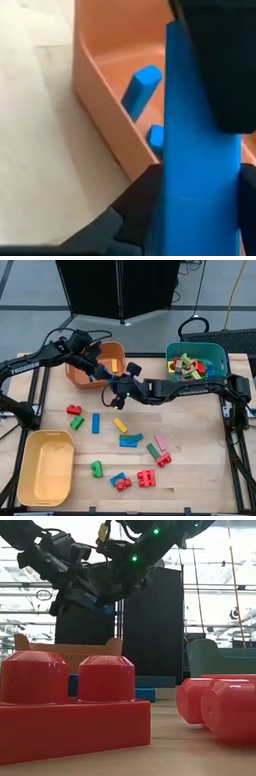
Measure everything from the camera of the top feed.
Query: Who's closer to the camera, pixel <63, 165> or pixel <179, 202>? Tell me briefly.
Result: Pixel <179, 202>.
Query: How far is the blue block at <195, 169> from me, looking through this camera? Tell me briefly.
Result: 0.100 meters or so.
Query: What's the distance to pixel <223, 78> from the camera position? Tell me briefly.
Result: Around 0.087 meters.
Query: i need the depth for pixel <117, 179>
Tell me briefly.
Result: 0.301 meters from the camera.
Query: how far pixel <179, 202> from the blue block at <195, 169>
Answer in a sentence.
Result: That's roughly 0.011 meters.
Query: How far off is pixel <91, 9> from whoever took this picture? Tell me briefly.
Result: Close to 0.309 meters.
Query: Say the depth of pixel <86, 94>. Tell me briefly.
Result: 0.305 meters, roughly.
